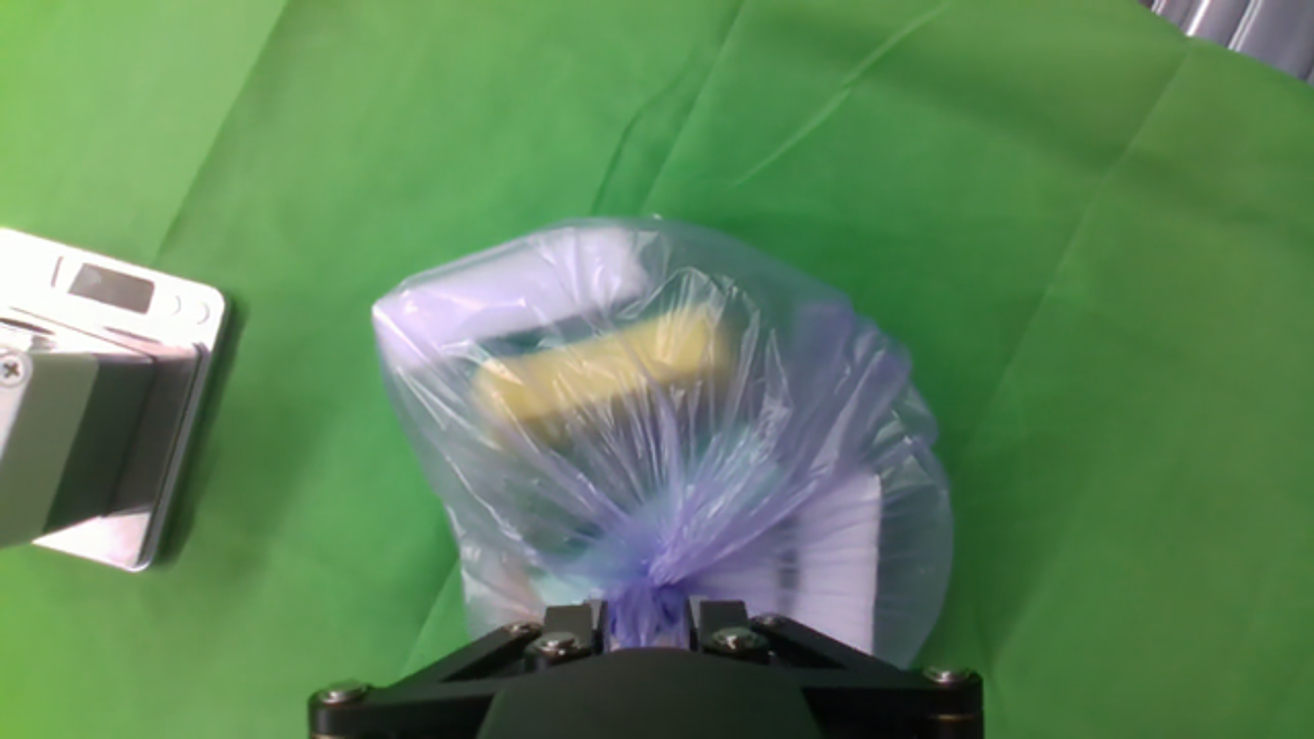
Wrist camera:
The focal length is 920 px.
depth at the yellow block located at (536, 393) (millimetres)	326
